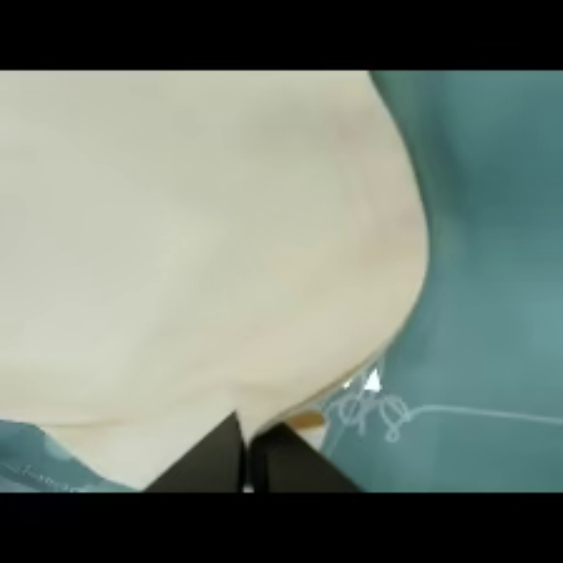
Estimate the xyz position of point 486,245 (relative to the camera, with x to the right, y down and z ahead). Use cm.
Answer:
(6.8, -1.9, 16.2)

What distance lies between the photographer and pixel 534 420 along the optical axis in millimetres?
183

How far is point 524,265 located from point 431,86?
55mm

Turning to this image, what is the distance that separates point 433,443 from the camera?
21.2cm

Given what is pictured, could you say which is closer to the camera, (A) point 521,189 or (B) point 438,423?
(A) point 521,189

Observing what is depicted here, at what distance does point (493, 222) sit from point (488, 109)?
3.0 cm

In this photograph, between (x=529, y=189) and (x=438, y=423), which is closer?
(x=529, y=189)

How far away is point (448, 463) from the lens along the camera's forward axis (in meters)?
0.213

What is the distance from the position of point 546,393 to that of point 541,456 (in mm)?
26

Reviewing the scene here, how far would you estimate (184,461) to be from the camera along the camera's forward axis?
148 millimetres

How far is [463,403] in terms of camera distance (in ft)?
0.639

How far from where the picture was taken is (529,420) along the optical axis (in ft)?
0.602

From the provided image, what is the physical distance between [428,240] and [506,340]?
39mm

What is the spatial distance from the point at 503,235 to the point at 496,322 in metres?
0.029

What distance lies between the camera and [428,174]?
0.161 meters

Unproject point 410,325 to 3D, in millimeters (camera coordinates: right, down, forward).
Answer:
(55, 4, 191)

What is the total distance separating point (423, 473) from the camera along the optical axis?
223 millimetres

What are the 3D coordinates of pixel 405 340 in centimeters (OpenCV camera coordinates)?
(5.5, 0.9, 19.5)

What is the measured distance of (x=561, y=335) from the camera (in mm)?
164

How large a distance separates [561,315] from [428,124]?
6.5 cm
